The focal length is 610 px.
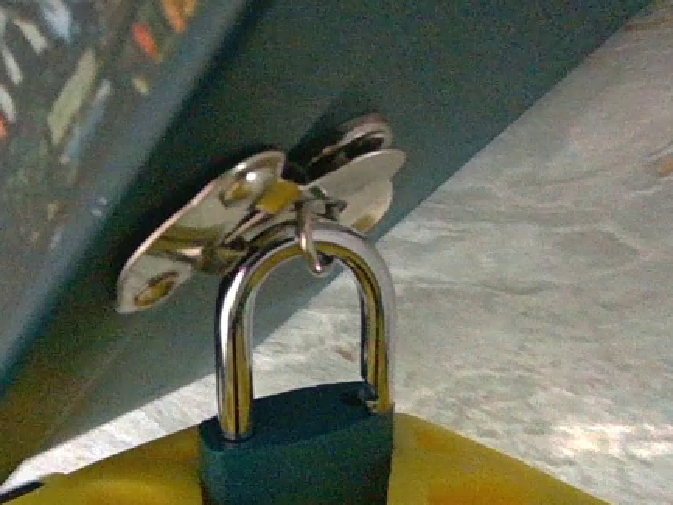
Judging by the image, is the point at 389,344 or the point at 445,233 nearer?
the point at 389,344

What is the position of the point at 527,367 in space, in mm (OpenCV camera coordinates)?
(36, 22, 118)

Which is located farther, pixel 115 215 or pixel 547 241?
pixel 547 241

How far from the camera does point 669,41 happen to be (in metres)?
0.093

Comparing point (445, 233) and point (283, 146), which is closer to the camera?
point (283, 146)

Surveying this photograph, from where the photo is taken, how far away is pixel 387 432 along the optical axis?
7.9cm

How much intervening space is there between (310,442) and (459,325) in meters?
0.058

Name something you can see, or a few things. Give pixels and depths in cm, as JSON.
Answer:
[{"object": "dark-blue padlock", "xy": [296, 488], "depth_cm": 7.2}, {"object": "painted blue tin", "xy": [24, 84], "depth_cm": 5.7}]

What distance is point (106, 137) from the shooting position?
0.052 metres

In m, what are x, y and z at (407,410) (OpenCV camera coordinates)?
(0.015, 0.034, 0.135)

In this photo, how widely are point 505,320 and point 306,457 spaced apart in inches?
2.32

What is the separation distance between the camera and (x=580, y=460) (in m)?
0.117

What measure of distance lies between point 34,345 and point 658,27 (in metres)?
0.098

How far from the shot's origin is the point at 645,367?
4.21 inches

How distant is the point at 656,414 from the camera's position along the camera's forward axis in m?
0.108

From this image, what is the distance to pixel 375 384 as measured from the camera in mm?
81

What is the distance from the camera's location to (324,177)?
0.070 metres
